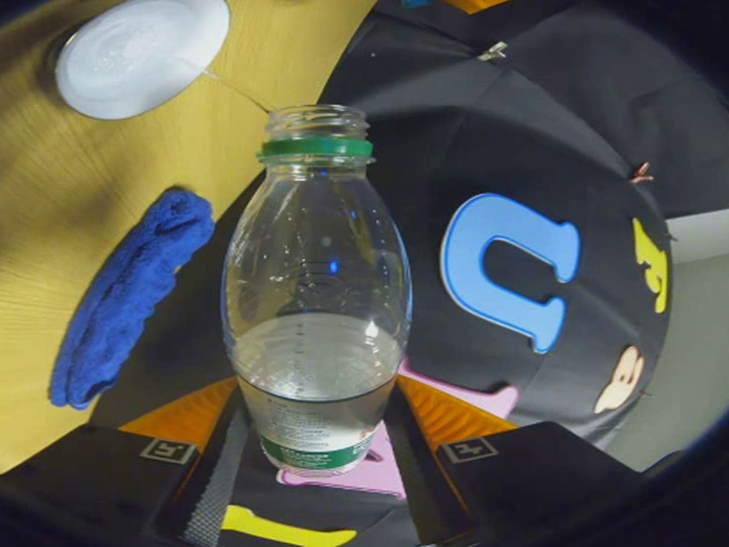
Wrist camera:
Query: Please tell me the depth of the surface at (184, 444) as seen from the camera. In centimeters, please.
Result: 7.0
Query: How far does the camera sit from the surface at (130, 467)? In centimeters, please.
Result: 5.1
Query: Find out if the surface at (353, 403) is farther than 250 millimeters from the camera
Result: no
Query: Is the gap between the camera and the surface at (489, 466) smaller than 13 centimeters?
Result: yes
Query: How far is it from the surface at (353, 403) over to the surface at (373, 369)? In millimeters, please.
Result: 16
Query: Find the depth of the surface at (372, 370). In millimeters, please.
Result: 102
